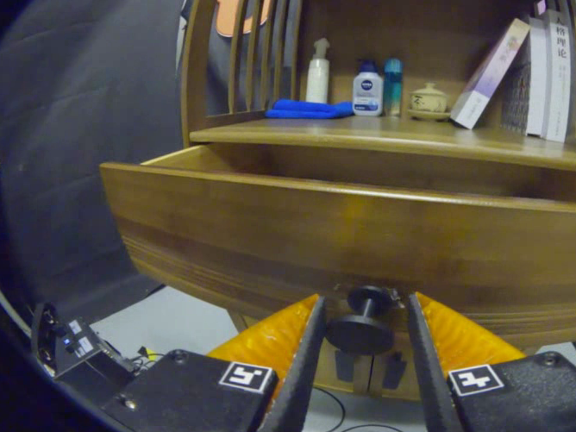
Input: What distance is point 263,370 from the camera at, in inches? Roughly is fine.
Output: 3 in
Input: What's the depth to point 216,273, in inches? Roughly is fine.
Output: 9 in
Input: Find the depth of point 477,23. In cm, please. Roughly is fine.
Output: 33 cm
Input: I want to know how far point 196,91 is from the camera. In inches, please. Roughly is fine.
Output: 13 in
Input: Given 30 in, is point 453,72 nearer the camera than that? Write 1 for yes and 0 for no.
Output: 1
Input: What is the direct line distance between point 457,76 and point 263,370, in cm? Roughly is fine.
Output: 61 cm
